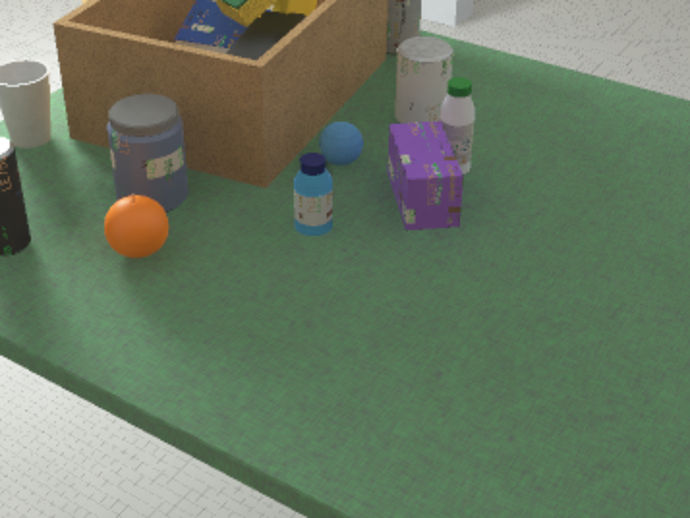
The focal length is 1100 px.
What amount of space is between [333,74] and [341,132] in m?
0.139

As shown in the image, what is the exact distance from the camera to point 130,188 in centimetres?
130.7

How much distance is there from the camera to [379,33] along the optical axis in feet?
5.332

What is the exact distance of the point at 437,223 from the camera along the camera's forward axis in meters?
1.311

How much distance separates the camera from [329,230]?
4.299 feet

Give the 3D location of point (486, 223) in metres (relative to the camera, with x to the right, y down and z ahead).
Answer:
(0.169, -0.044, 1.326)

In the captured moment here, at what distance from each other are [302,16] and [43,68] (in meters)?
0.354

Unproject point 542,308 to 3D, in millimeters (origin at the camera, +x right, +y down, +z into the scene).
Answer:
(212, 52, 1198)

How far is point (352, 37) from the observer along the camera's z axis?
1.528m

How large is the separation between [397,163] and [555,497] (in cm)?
49.1

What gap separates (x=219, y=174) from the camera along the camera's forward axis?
140.5 centimetres

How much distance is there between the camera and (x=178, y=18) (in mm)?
1637

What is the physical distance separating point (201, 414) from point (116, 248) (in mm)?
264

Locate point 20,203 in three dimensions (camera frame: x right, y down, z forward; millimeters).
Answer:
(-369, -63, 1240)

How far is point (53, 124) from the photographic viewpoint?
4.956 ft

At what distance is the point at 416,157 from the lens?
130.7 cm
